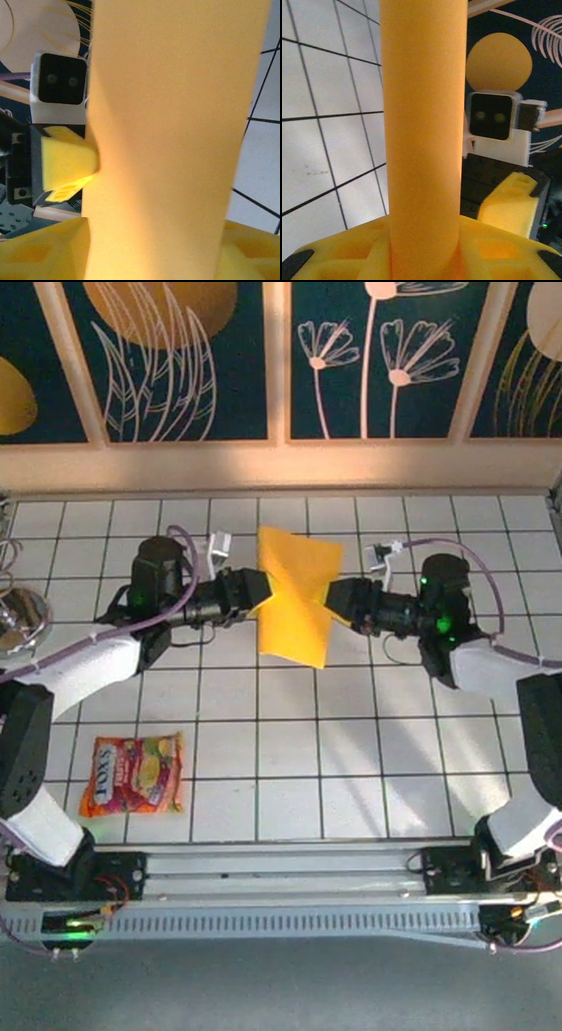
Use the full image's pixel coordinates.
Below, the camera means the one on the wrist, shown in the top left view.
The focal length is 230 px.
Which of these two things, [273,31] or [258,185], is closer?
[258,185]

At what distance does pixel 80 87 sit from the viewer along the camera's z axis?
20.9 centimetres

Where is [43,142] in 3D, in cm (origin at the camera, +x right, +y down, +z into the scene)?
(-6.0, 0.2, 14.2)

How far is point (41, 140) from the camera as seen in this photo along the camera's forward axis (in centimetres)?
14.4

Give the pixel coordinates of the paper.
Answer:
[177,116]

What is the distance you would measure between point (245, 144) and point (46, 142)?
0.272 m

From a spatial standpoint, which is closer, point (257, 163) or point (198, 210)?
point (198, 210)

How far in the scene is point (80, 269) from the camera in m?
0.080

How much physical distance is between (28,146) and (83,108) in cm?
5.9

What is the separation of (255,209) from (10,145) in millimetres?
289

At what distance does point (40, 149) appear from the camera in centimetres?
14.5

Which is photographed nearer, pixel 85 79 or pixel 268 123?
pixel 85 79

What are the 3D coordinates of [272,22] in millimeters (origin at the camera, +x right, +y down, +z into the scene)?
(195, -174, 342)

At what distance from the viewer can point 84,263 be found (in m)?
0.086

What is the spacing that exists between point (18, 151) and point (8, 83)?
1.891 ft

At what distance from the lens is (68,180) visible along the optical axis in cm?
13.8

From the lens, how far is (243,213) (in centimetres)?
29.0

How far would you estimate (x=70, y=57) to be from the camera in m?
0.199
